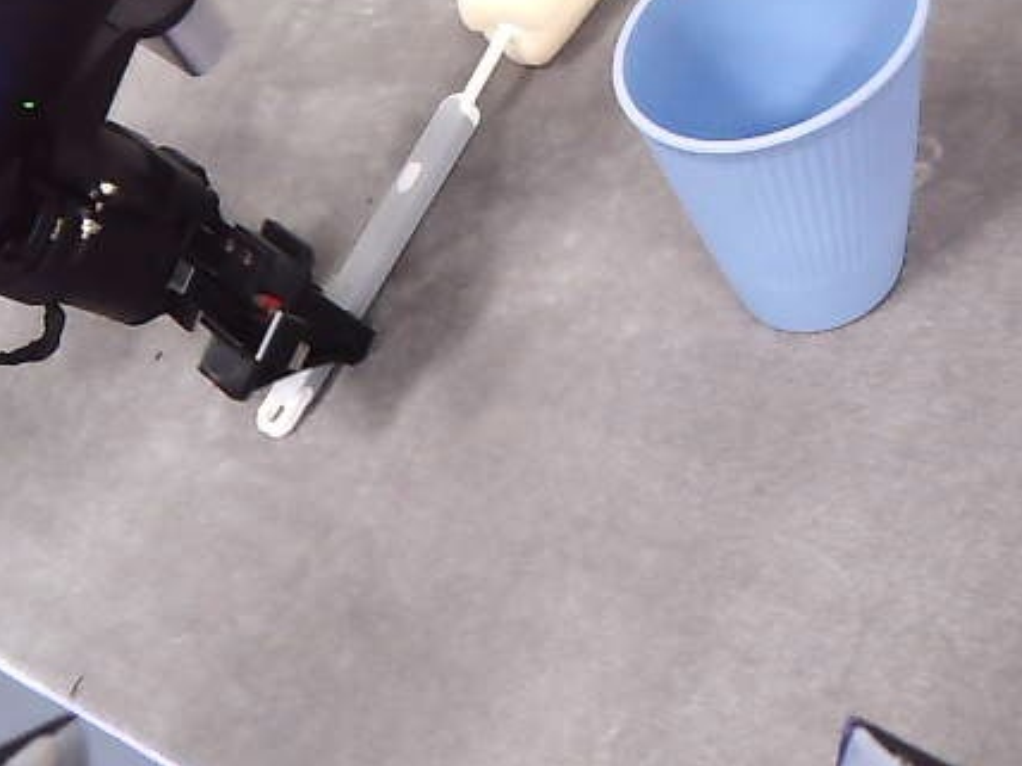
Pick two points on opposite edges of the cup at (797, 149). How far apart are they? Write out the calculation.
True size ≈ 7.3 cm
Opposite edges: (650, 149), (915, 149)
Size in the image = 915 − 650 = 265 px
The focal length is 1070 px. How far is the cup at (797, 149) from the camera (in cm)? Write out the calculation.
Distance from the camera = focal length × true size ÷ size in the image = 1070 × 7.3 ÷ 265 = 29.5 cm
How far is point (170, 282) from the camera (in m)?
0.375
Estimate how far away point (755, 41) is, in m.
0.330
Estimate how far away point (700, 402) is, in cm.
37.4
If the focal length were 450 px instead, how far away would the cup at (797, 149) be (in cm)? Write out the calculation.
Distance from the camera = focal length × true size ÷ size in the image = 450 × 7.3 ÷ 265 = 12.4 cm
